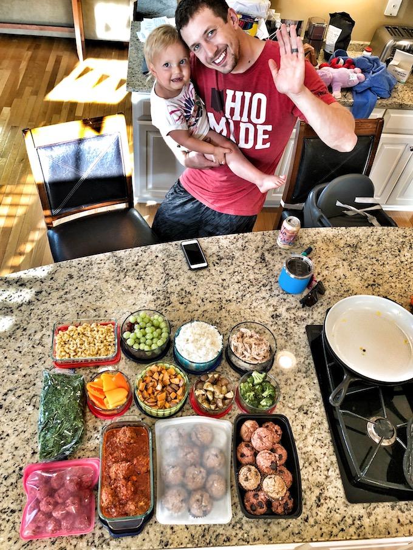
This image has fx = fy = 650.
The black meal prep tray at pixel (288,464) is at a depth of 5.2 feet.
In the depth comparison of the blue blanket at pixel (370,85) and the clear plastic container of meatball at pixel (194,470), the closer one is the clear plastic container of meatball.
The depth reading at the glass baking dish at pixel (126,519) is 4.8 feet.
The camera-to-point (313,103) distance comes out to 6.1 feet.
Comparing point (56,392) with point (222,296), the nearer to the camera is point (56,392).
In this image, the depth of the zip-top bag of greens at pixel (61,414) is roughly 5.3 feet.
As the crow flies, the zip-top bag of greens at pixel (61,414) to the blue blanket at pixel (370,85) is 6.7 feet.
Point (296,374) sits 5.9 feet from the camera.
